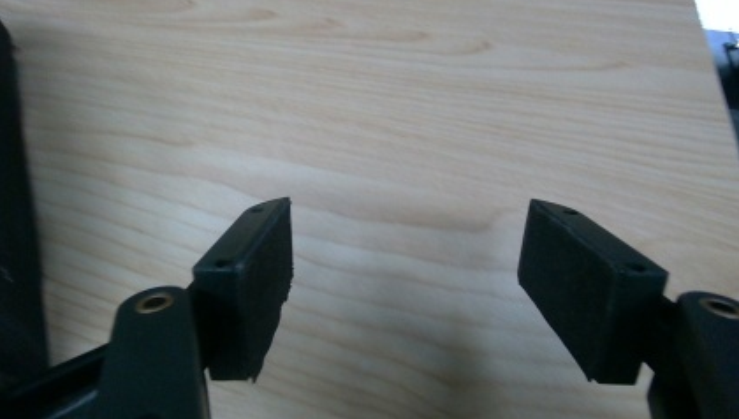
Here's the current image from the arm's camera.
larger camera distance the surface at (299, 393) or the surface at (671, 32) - The surface at (671, 32)
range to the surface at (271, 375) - 12 cm
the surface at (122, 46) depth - 20 cm
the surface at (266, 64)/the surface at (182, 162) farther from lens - The surface at (266, 64)
